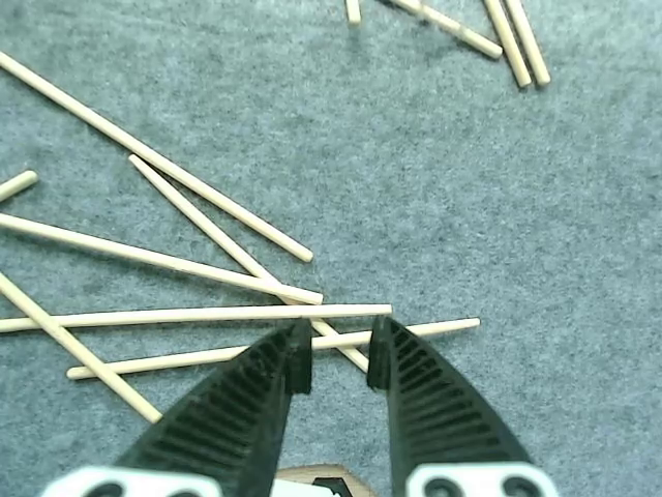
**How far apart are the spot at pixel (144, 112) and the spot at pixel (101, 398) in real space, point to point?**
Approximately 13.4 cm.

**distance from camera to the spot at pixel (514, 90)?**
Approximately 23.5 cm.

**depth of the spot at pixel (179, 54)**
Approximately 22.0 cm.

